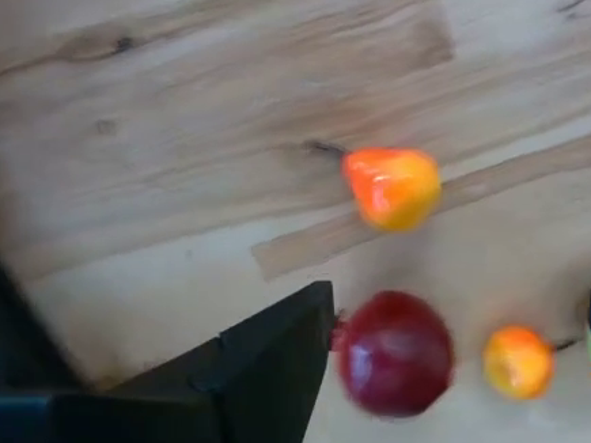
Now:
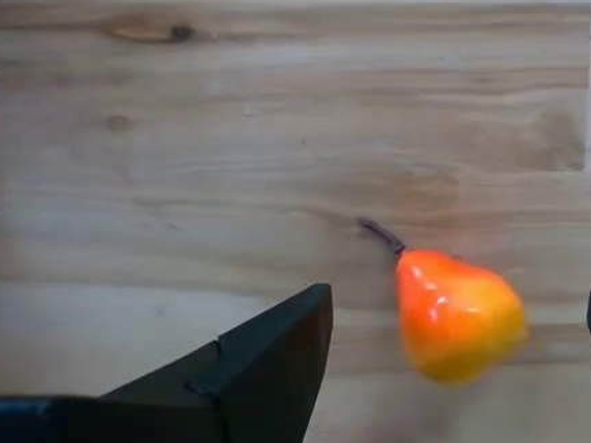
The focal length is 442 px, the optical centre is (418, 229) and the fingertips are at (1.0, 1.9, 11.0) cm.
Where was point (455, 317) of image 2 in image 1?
[394, 188]
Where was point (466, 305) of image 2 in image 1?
[399, 175]
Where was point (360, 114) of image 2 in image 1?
[283, 66]
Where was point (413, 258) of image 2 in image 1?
[354, 157]
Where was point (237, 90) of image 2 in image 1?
[183, 75]
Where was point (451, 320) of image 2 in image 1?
[391, 191]
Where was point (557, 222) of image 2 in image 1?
[448, 101]
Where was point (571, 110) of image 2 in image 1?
[432, 17]
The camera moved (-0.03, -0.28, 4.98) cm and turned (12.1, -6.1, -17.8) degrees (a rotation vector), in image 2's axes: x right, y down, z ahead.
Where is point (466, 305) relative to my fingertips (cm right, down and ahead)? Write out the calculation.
Match in image 1: (399, 175)
Lens distortion: small
Without the rotation = (399, 175) rotated by (-12.1, 6.1, 17.8) degrees = (448, 271)
Disparity in y = 271 − 305 = -34 px
Pixels from centre = 271 − 229 = 42 px
Depth = (focal length × move down − pixels from centre × move ahead) ÷ disparity = (442 × (-0.28) − 42 × 4.98) ÷ (-34) = (-123.76 − 209.16) ÷ (-34) = -332.92 ÷ (-34) = 9.8 cm
Right of the camera = (x − centre x) × depth ÷ focal length = (466 − 418) × 9.8 ÷ 442 = 1.1 cm
Down from the camera = (y − centre y) × depth ÷ focal length = (305 − 229) × 9.8 ÷ 442 = 1.7 cm
Offset = (right, down, depth) − fingertips = (1.1, 1.7, 9.8) − (1.0, 1.9, 11.0) = (0.1, -0.2, -1.2) cm
Between the fingers? yes
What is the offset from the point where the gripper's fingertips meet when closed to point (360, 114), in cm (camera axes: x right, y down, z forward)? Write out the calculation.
Match in image 1: (283, 66)
Lens distortion: small, but there's too little parallax to triangulate reliably
Depth ≈ 11.5 cm
Right of the camera = (x − centre x) × depth ÷ focal length = (360 − 418) × 11.5 ÷ 442 = -1.5 cm
Down from the camera = (y − centre y) × depth ÷ focal length = (114 − 229) × 11.5 ÷ 442 = -3.0 cm
Offset = (right, down, depth) − fingertips = (-1.5, -3.0, 11.5) − (1.0, 1.9, 11.0) = (-2.5, -4.9, 0.5) cm
Between the fingers? no
